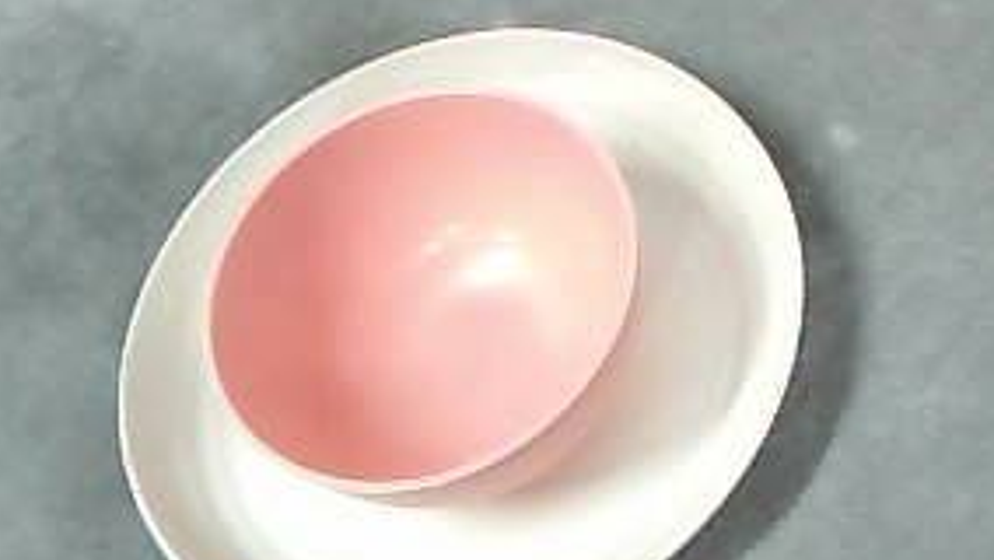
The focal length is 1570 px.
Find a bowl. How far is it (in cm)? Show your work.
Position in the image: (418, 309)
Edge pixels: (320, 476), (525, 102)
Size in the image = √((525 − 320)² + (476 − 102)²) = 426 px
Physical size ≈ 11.8 cm
Distance from the camera = focal length × physical size ÷ size in the image = 1570 × 11.8 ÷ 426 = 43.5 cm
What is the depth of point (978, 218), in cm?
43.5
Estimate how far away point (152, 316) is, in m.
0.494
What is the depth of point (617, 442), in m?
0.432
